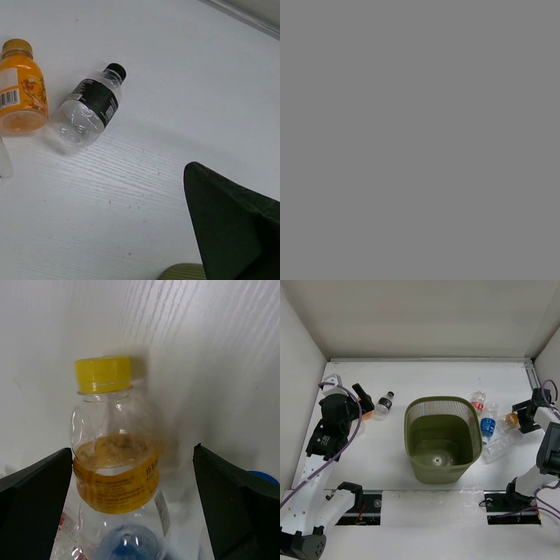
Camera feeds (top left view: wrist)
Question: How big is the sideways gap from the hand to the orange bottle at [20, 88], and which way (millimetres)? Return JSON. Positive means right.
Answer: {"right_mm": -87}

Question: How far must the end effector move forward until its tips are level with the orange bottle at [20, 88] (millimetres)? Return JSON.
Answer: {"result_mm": 185}

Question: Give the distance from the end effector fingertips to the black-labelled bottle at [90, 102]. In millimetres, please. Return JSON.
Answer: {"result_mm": 246}

